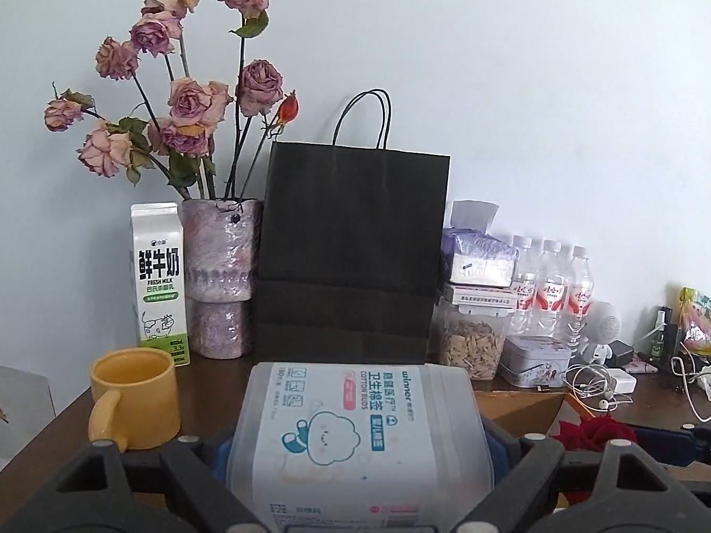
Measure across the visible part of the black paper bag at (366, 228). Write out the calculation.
Actual size ≈ 24.4 cm
Opposite edges: (263, 219), (440, 236)
Size in pixels = sqrt((440 - 263)^2 + (236 - 219)^2) = 178 px
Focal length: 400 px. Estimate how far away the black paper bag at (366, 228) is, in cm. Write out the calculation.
Depth = focal length * actual size / size in pixels = 400 * 24.4 / 178 = 54.8 cm
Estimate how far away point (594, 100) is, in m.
0.567
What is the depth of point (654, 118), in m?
0.572
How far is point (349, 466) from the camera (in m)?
0.098
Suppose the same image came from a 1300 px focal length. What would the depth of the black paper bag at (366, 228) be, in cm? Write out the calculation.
Depth = focal length * actual size / size in pixels = 1300 * 24.4 / 178 = 178.2 cm
